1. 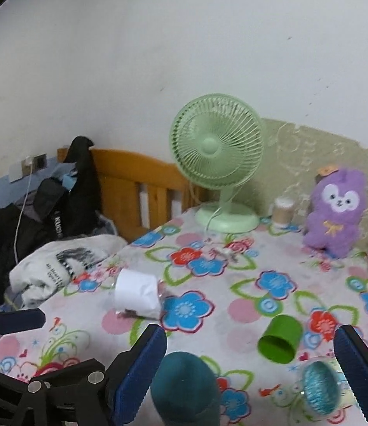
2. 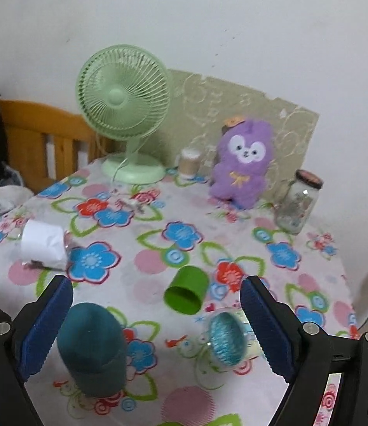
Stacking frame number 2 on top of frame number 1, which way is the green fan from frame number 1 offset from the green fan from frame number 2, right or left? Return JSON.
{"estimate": "right"}
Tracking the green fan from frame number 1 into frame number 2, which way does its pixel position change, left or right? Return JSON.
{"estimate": "left"}
